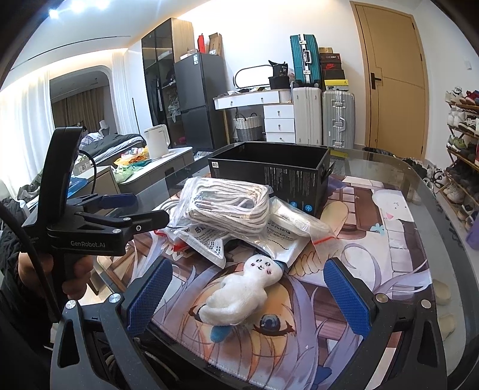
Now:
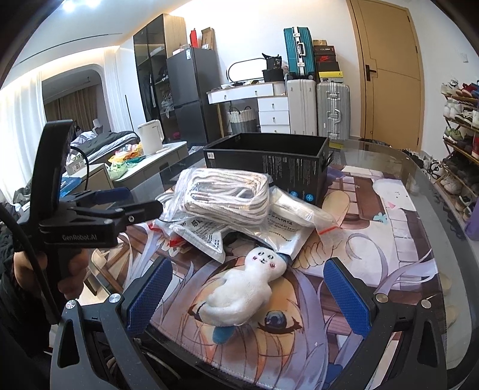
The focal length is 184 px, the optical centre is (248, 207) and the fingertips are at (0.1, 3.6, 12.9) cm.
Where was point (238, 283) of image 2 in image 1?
[236, 287]
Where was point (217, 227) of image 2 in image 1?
[219, 234]
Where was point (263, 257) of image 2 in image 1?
[261, 264]
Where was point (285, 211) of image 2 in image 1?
[283, 221]
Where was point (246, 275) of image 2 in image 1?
[244, 280]
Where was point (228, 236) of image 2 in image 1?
[229, 243]
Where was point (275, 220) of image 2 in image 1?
[274, 229]
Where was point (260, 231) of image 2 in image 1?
[259, 239]
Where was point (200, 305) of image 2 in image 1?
[200, 306]
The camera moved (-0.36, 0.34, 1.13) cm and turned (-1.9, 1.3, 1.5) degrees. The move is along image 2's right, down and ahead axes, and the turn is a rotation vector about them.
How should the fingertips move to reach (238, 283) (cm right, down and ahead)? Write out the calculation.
Match in image 1: (236, 287)
Lens distortion: small
With the camera's turn undone = (236, 287) rotated by (1.9, -1.3, -1.5) degrees = (234, 280)
Shift in x = 234 - 238 = -4 px, too small to triangulate
Estimated depth ≈ 11.4 cm
Right of the camera ≈ -0.7 cm
Down from the camera ≈ 5.0 cm
Offset = (right, down, depth) - fingertips = (-0.7, 5.0, 11.4) - (0.1, 3.6, 12.9) = (-0.8, 1.4, -1.5) cm
Between the fingers? yes
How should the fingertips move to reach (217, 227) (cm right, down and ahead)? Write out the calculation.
Match in image 1: (219, 234)
Lens distortion: small
With the camera's turn undone = (219, 234) rotated by (1.9, -1.3, -1.5) degrees = (215, 229)
Shift in x = 215 - 217 = -2 px, too small to triangulate
Estimated depth ≈ 19.2 cm
Right of the camera = (x - centre x) · depth / focal length = (217 - 248) · 19.2 / 184 = -3.2 cm
Down from the camera = (y - centre y) · depth / focal length = (227 - 207) · 19.2 / 184 = 2.1 cm
Offset = (right, down, depth) - fingertips = (-3.2, 2.1, 19.2) - (0.1, 3.6, 12.9) = (-3.3, -1.5, 6.3) cm
Between the fingers? no
